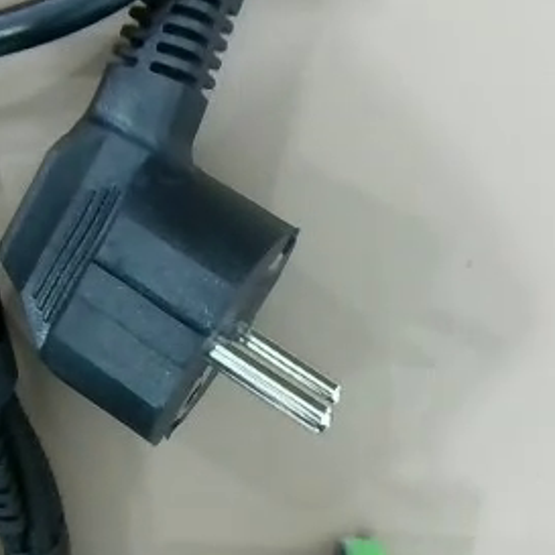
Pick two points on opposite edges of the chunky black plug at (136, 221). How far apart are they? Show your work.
True span ≈ 3.5 cm
Endpoints: (0, 254), (243, 197)
Span in the image = √((243 − 0)² + (254 − 197)²) = 250 px
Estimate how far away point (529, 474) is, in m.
0.14
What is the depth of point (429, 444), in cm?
13.9
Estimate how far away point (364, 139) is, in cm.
11.7
